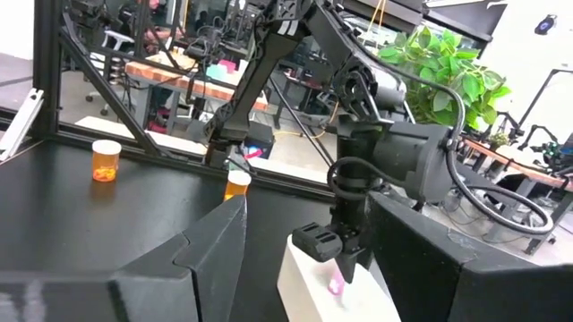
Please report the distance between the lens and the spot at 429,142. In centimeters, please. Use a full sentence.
In camera coordinates, the spot at 429,142 has a depth of 27.1 cm.
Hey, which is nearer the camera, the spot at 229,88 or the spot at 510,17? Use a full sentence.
Between the spot at 229,88 and the spot at 510,17, the lens is nearest to the spot at 229,88.
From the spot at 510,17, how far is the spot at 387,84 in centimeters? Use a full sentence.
The vector from the spot at 510,17 to the spot at 387,84 has a length of 570.7 cm.
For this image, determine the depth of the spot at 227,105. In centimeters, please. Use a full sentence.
The camera depth at the spot at 227,105 is 63.7 cm.
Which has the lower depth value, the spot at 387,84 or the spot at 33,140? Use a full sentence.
Depth-wise, of the spot at 387,84 and the spot at 33,140, the nearer is the spot at 387,84.
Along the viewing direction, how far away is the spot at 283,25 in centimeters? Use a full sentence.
Along the camera's viewing axis, the spot at 283,25 is 48.1 cm out.
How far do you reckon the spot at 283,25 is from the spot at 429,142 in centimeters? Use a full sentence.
A string stretched from the spot at 283,25 to the spot at 429,142 would measure 32.6 cm.
